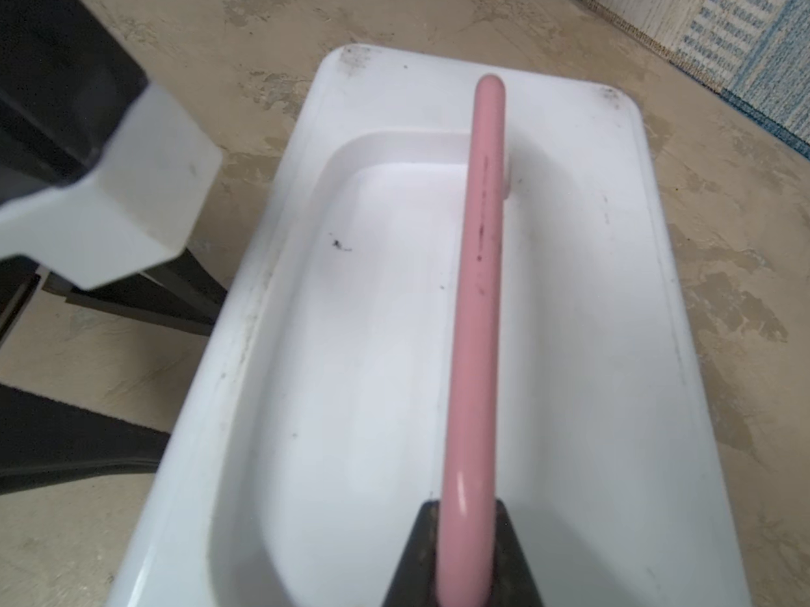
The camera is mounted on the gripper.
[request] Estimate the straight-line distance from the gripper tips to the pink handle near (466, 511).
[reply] Something like 2.9 cm.
